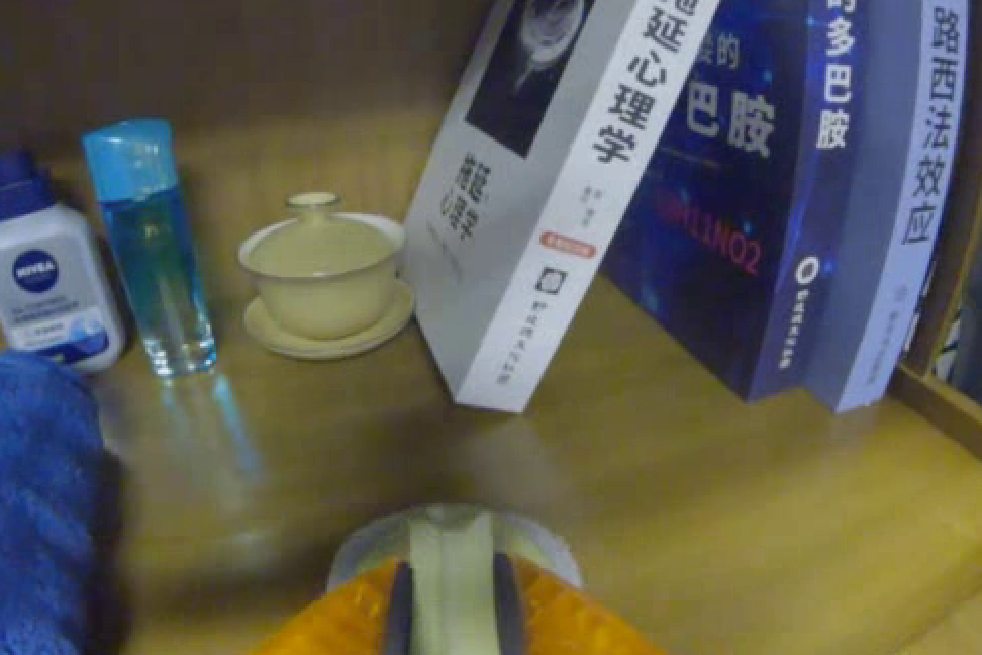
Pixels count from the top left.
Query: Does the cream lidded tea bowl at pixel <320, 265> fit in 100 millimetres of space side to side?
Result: yes
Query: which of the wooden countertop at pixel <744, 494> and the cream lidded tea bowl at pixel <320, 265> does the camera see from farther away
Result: cream lidded tea bowl
